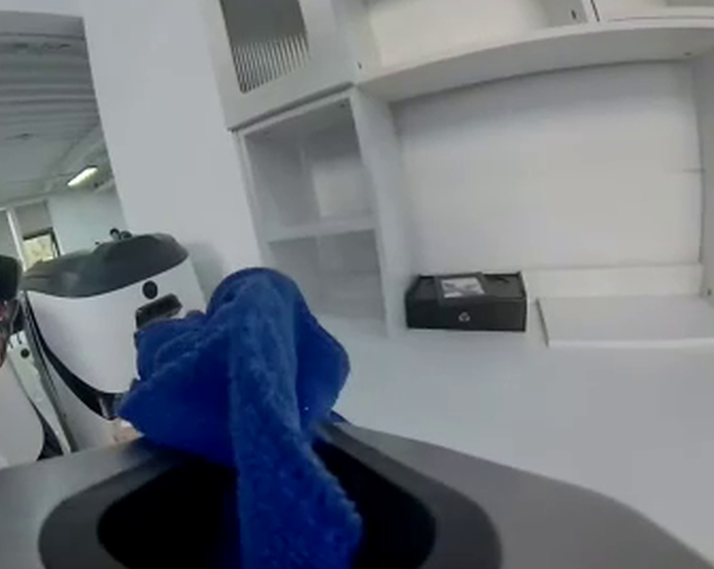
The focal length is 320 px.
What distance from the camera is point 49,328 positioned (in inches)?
24.51

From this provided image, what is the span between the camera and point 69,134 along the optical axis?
2.41 metres

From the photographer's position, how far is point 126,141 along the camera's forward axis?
1.11 m

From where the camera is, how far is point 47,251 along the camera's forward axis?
12.892ft

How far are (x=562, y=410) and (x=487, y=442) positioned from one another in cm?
13.1

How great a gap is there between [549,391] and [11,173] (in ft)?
17.51

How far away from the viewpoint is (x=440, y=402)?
49.9cm

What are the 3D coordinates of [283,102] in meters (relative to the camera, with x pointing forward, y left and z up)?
(0.548, 0.126, 0.346)

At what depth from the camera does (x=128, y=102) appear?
1.03 meters

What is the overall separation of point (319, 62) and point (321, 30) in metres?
0.06

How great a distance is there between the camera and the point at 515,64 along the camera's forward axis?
525 mm

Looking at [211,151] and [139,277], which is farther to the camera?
[211,151]

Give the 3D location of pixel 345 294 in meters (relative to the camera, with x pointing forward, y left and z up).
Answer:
(0.927, 0.032, -0.027)

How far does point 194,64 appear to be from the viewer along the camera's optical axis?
874 millimetres

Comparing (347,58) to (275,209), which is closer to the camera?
(347,58)

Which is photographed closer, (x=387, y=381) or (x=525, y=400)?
(x=525, y=400)

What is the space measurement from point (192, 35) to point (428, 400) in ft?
4.17

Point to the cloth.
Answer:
[245,415]
